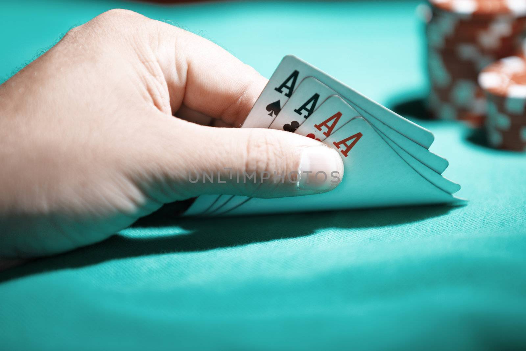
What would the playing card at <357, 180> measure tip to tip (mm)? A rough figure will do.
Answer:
Roughly 83 millimeters.
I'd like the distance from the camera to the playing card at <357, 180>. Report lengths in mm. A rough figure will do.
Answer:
Somewhere near 223 millimeters.
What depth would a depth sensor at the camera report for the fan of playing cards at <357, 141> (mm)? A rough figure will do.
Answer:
It's roughly 218 millimeters from the lens.
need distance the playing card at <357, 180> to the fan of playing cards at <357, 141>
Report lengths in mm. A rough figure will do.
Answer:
About 14 millimeters.
